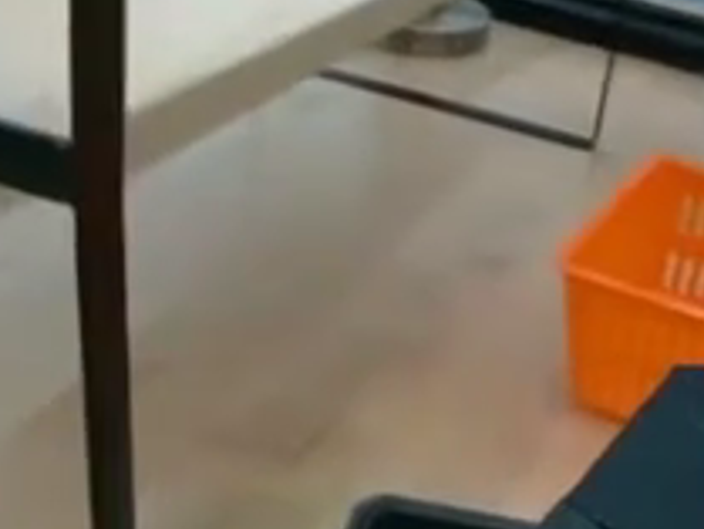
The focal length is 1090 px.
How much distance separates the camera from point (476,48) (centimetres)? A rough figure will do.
70 centimetres.

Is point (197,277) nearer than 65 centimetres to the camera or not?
Yes.

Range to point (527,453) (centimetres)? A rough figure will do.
36 centimetres.

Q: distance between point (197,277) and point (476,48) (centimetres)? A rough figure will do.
32 centimetres.

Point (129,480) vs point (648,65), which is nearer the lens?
Point (129,480).

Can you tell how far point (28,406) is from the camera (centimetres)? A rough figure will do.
37 centimetres.

